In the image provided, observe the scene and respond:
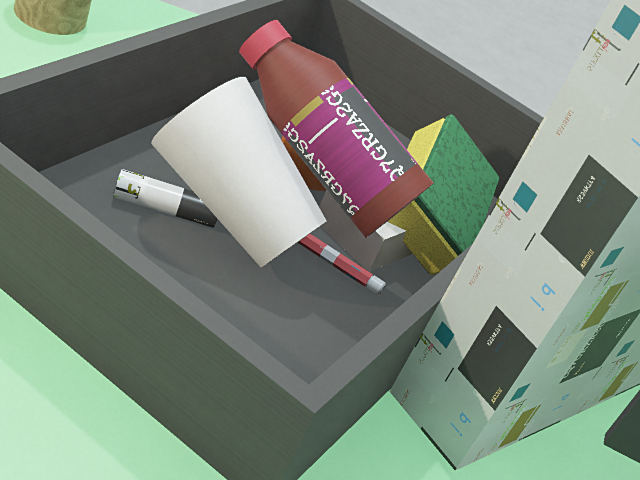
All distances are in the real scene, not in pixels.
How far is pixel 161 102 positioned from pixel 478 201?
8.91 inches

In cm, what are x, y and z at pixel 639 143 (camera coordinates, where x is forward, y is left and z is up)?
(44.0, -13.7, 4.1)

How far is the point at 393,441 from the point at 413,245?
0.152 meters

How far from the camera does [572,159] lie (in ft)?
1.533

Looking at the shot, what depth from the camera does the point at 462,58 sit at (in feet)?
9.836

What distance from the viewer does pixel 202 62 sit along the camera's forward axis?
2.346 feet

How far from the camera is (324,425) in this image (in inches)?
19.36

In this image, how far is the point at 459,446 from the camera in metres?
0.555

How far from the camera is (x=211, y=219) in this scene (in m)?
0.634

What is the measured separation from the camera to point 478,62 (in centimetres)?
301.4

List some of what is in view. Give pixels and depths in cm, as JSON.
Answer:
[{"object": "battery", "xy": [163, 198], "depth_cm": 62.8}, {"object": "pencil", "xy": [343, 264], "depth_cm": 65.1}]

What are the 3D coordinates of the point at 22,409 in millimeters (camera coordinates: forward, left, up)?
(496, 144, -82)

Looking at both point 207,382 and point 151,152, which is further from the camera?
point 151,152

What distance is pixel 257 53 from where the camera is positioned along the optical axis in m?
0.605

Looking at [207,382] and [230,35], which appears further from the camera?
[230,35]

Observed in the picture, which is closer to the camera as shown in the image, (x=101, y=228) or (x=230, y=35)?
(x=101, y=228)

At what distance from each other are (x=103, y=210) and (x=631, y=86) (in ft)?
1.071

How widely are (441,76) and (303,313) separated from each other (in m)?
0.255
